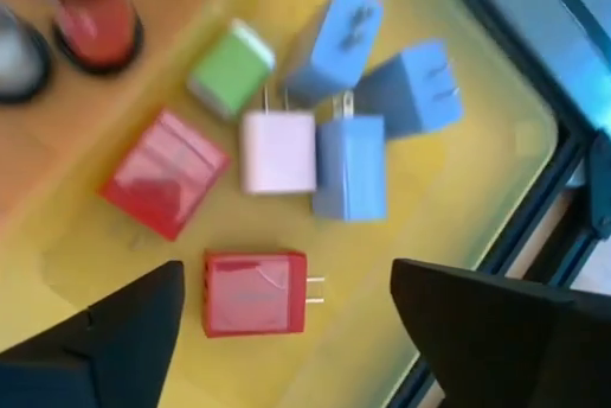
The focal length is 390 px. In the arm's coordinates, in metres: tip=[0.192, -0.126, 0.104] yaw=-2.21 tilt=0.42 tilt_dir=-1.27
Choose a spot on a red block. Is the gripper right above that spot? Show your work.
Red block: at (252, 292)
Spot straight below the gripper: (220, 238)
Offset right in the picture ≈ 0.013 m
Offset up in the picture ≈ -0.026 m
Picture right, in the arm's axes = (cos(yaw), sin(yaw)) = (cos(-2.21), sin(-2.21)) = (-0.597, -0.803)
Picture up, in the arm's axes = (-sin(yaw), cos(yaw)) = (0.803, -0.597)
Move = offset right × picture right + offset up × picture up = 0.013 × (-0.597, -0.803) + (-0.026) × (0.803, -0.597) = (-0.029, 0.005) m
Goal = tip + move = (0.192, -0.126) + (-0.029, 0.005) = (0.163, -0.121) m
Length of the move = √((-0.029)² + 0.005²) = 0.029 m
Lined up (within 0.02 m)? 0.029 ≥ 0.02, so no
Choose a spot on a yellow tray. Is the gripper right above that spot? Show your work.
Yellow tray: at (495, 154)
Spot straight below the gripper: (220, 238)
Offset right in the picture ≈ 0.205 m
Offset up in the picture ≈ 0.058 m
Picture right, in the arm's axes = (cos(yaw), sin(yaw)) = (cos(-2.21), sin(-2.21)) = (-0.597, -0.803)
Picture up, in the arm's axes = (-sin(yaw), cos(yaw)) = (0.803, -0.597)
Move = offset right × picture right + offset up × picture up = 0.205 × (-0.597, -0.803) + 0.058 × (0.803, -0.597) = (-0.076, -0.199) m
Goal = tip + move = (0.192, -0.126) + (-0.076, -0.199) = (0.116, -0.325) m
Length of the move = √((-0.076)² + (-0.199)²) = 0.213 m
Lined up (within 0.02 m)? 0.213 ≥ 0.02, so no
